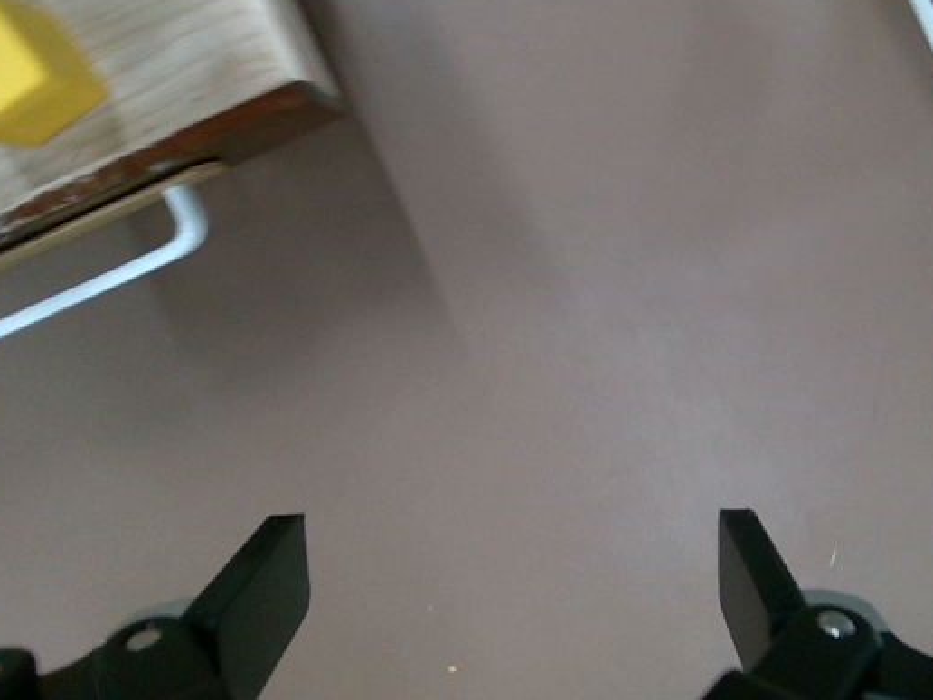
Prompt: Which way, and how far, should the hand shift sideways to be centered on the yellow block? Answer in a sentence.
Response: In the left-right direction, the yellow block is displaced from the claw by 0.221 meters to the left.

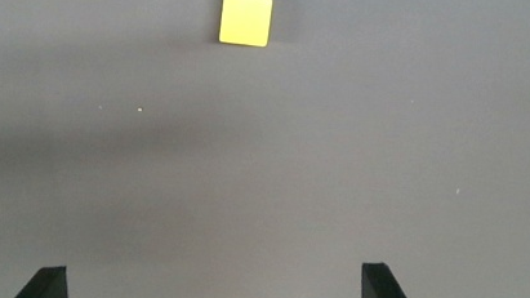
Prompt: Which way, and how far, should the hand shift sideways to be centered on the yellow block? Answer in a sentence.
Response: In the left-right direction, the yellow block is displaced from the claw by 0.013 meters to the right.

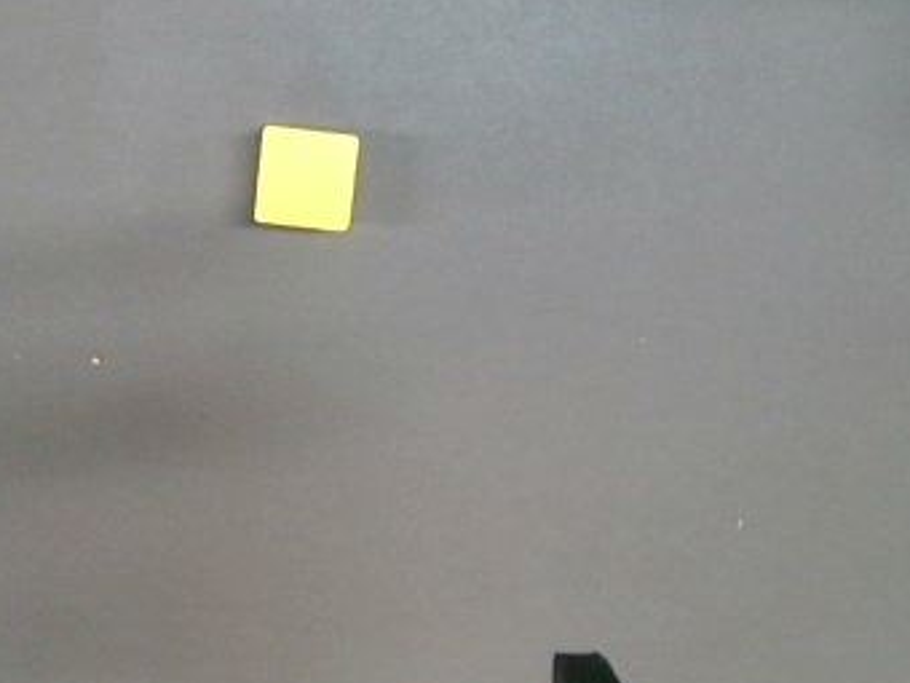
Prompt: Which way, and how far, should the hand shift sideways to be centered on the yellow block? Answer in a sentence.
Response: In the left-right direction, the yellow block is displaced from the claw by 0.009 meters to the right.

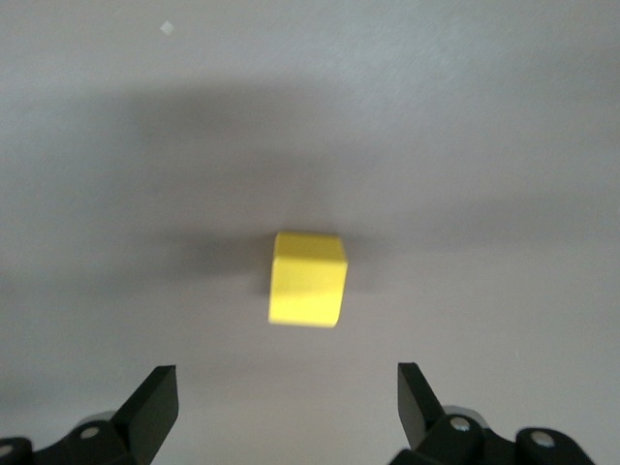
Prompt: Which way, and how far, should the hand shift sideways to be centered on the yellow block? Answer in a sentence.
Response: In the left-right direction, the yellow block is displaced from the claw by 0.009 meters to the right.

